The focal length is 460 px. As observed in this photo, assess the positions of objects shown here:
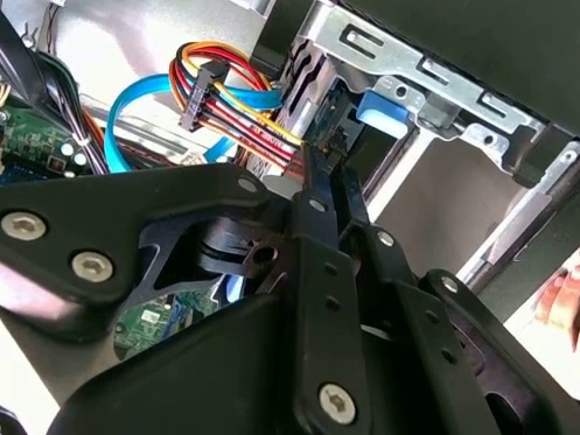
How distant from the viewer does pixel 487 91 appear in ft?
0.442

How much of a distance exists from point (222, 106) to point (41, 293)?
0.102 m

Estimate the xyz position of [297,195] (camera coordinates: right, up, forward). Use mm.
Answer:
(2, 6, 120)

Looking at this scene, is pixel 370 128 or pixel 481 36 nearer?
pixel 481 36

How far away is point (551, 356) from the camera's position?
0.396 meters

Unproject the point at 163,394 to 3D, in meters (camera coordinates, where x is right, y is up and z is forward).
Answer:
(-0.017, -0.024, 0.062)

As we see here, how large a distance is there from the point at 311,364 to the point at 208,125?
10.7cm

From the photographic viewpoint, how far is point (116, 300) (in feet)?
0.224

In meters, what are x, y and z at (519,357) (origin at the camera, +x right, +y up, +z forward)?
(0.050, -0.030, 0.100)

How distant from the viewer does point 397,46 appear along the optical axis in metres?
0.127

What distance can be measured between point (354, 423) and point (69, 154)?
285mm

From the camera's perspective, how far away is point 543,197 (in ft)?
0.512

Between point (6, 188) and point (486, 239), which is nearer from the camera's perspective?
point (6, 188)

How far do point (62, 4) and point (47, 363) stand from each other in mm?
269

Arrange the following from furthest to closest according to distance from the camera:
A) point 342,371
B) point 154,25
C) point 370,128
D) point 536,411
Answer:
point 154,25
point 370,128
point 536,411
point 342,371

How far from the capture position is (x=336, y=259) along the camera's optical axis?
0.318ft

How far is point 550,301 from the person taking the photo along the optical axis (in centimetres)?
38.3

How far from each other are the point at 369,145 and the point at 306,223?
0.063 meters

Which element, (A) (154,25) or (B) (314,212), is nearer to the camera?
(B) (314,212)

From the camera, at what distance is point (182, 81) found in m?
0.160

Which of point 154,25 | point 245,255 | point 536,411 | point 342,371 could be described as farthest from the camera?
point 154,25

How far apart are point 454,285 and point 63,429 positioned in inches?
3.67

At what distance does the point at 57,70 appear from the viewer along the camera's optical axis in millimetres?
222
